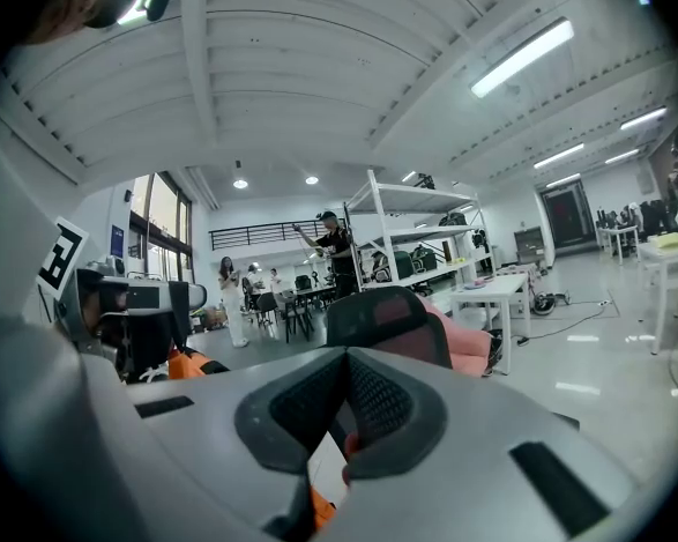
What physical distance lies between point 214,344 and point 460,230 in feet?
16.075

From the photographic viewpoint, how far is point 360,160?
2.102 meters

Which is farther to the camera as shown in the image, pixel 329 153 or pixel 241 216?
pixel 241 216

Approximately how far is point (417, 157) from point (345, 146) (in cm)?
134.3

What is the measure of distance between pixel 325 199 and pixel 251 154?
6.552 metres

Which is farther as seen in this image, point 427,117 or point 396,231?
point 427,117

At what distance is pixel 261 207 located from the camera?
6.992 m

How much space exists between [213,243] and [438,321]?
26.338 feet

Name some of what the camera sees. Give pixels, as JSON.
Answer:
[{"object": "white tag", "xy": [323, 467]}]

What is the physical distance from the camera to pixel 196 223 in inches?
213.76

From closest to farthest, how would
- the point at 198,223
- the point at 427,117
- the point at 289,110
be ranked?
the point at 289,110 < the point at 427,117 < the point at 198,223

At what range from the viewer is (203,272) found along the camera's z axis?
18.114 feet

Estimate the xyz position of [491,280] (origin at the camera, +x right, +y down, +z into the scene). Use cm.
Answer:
(166.1, 12.1, 152.8)

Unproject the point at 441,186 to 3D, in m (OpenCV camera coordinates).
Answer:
(1.853, -1.514, 2.652)

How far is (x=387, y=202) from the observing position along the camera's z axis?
179.1 cm

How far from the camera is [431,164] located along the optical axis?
8.450 feet

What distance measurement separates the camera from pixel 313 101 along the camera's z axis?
1314mm

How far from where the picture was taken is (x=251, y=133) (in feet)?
4.982
